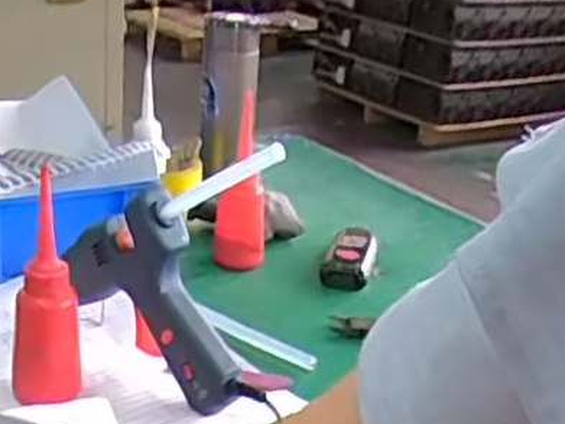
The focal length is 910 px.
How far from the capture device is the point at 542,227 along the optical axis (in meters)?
0.229

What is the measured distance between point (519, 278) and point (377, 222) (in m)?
0.865

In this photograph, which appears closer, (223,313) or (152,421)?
(152,421)

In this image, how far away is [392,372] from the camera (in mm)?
298

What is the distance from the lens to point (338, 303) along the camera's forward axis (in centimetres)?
83.9

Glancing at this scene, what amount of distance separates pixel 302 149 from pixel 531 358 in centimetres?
101.5

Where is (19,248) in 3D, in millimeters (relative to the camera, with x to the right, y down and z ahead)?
(-242, 33, 823)

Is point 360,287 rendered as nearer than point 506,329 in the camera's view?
No

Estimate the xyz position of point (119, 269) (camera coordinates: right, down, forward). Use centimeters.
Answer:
(-12.5, 4.4, 68.7)

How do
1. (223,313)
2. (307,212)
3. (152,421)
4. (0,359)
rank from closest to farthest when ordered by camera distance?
(152,421) → (0,359) → (223,313) → (307,212)

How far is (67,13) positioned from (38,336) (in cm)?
145.9

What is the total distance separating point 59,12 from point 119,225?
1.446 m

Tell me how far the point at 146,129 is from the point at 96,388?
0.397 metres

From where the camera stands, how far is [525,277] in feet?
0.753

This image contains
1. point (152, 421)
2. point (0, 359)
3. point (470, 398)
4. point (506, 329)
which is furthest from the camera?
point (0, 359)

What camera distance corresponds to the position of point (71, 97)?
1.110 meters

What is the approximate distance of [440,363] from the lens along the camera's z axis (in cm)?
28.3

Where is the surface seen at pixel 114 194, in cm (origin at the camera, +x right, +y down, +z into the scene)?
(-15.7, -1.6, 84.3)

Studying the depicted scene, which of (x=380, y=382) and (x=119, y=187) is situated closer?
(x=380, y=382)

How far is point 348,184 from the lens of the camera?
1143 millimetres

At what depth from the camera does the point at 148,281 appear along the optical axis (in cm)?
65.7

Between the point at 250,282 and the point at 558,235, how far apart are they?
662 millimetres

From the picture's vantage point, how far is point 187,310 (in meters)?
0.653
